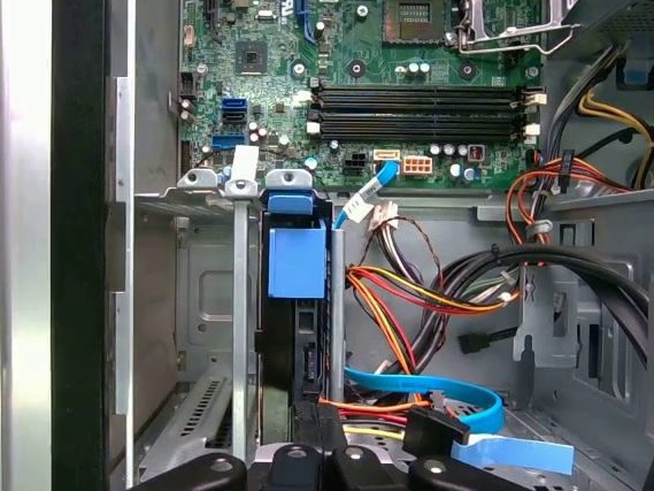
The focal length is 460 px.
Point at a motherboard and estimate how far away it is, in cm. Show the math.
Pixel: (330, 69)
Endpoints: (181, 78), (540, 78)
Size in the image = 540 - 181 = 359 px
True size ~ 24.8 cm
Depth = focal length * true size / size in the image = 460 * 24.8 / 359 = 31.8 cm
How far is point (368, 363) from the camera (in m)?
0.329
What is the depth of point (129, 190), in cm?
16.4
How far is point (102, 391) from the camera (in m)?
0.159
